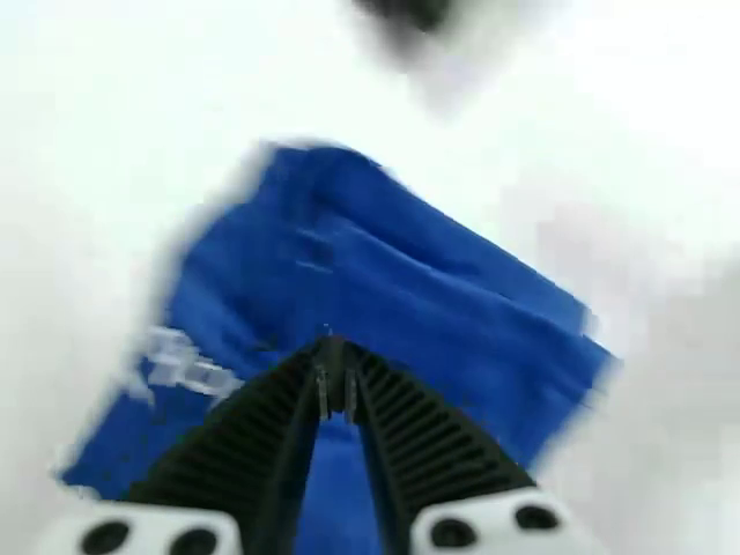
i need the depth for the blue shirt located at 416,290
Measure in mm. 195 mm.
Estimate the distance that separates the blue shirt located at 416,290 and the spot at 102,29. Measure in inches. 6.3 in.
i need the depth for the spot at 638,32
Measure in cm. 19.3 cm.
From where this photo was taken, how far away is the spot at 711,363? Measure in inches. 8.0 in.
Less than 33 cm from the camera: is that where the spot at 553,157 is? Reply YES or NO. YES.
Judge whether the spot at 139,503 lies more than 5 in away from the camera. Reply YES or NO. NO.
